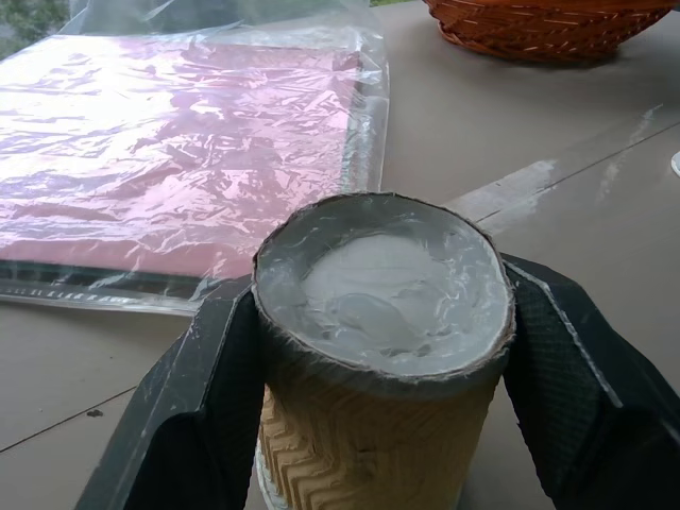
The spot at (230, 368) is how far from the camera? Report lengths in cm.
6.8 cm, roughly.
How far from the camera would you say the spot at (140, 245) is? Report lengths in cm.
About 16.8 cm from the camera.
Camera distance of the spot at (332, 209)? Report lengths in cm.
Close to 10.0 cm.
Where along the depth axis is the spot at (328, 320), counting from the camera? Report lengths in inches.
Approximately 3.0 in.
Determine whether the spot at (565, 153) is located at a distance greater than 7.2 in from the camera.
yes
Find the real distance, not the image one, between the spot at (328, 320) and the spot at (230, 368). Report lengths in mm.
Roughly 19 mm in a straight line.
